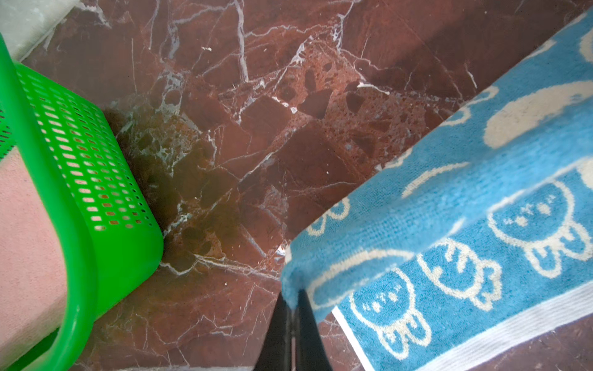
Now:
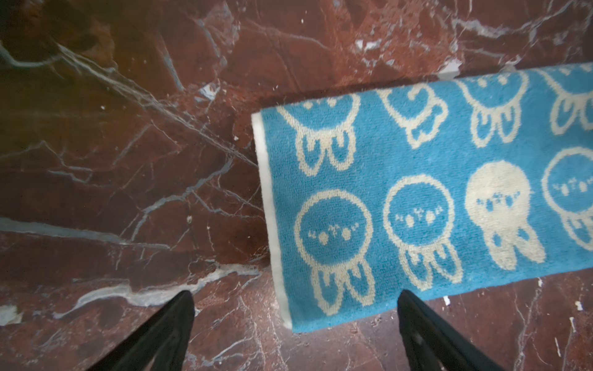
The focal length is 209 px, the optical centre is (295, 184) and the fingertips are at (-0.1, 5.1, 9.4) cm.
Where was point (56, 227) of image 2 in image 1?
[224, 367]
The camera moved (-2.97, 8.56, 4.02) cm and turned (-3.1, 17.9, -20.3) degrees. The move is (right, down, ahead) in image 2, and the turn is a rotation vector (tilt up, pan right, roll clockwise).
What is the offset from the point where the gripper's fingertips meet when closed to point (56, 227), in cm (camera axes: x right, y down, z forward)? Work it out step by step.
Same point in image 1: (224, 367)
Lens distortion: small, but non-square pixels can throw off triangulation
Depth by eye ≈ 12.8 cm
Right of the camera = (x - centre x) * depth / focal length = (56 - 295) * 12.8 / 209 = -14.6 cm
Down from the camera = (y - centre y) * depth / focal length = (227 - 184) * 12.8 / 209 = 2.6 cm
From the fingertips = (right, down, depth) - fingertips = (-14.6, 2.6, 12.8) - (-0.1, 5.1, 9.4) = (-14.5, -2.5, 3.4) cm
Between the fingers? no
